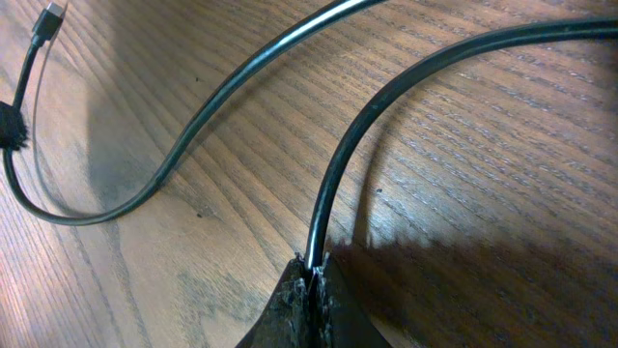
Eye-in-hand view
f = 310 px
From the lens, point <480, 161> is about 8 centimetres away.
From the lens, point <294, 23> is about 12 centimetres away.
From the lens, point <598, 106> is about 7 centimetres away.
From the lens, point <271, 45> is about 11 centimetres away.
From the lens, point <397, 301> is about 9 centimetres away.
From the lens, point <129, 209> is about 15 centimetres away.
